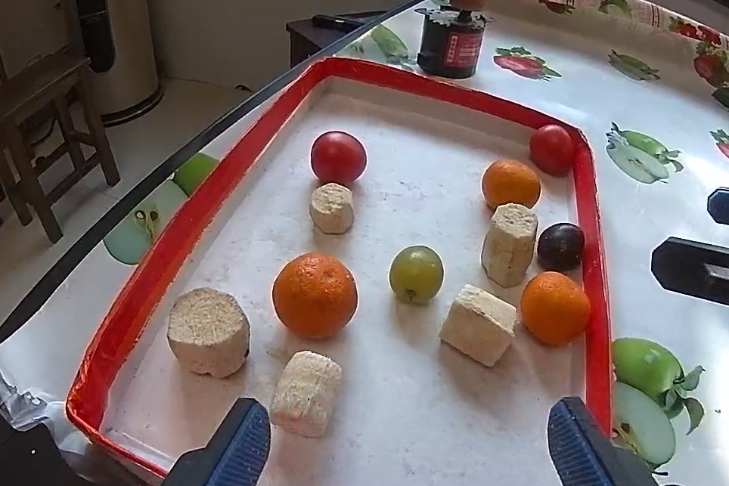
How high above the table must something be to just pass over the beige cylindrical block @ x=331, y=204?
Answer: 2.3 cm
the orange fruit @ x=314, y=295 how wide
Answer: 3.6 cm
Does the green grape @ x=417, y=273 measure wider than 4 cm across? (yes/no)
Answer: no
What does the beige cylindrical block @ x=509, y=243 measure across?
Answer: 2.6 cm
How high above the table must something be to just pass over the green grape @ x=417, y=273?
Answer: 2.4 cm
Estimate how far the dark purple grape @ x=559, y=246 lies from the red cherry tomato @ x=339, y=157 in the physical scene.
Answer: 13.3 cm
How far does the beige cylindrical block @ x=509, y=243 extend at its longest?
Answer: 4.3 cm
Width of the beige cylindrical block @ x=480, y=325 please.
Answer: 3.0 cm
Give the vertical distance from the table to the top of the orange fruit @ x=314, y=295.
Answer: 3.5 cm
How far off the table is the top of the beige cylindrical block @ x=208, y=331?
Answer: 3.3 cm
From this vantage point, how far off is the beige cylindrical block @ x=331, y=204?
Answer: 23.6 cm
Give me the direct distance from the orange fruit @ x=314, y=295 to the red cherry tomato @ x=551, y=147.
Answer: 20.8 cm
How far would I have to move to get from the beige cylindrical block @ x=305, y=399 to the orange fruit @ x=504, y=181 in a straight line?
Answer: 17.0 cm
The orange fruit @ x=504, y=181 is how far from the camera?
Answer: 26.3 cm
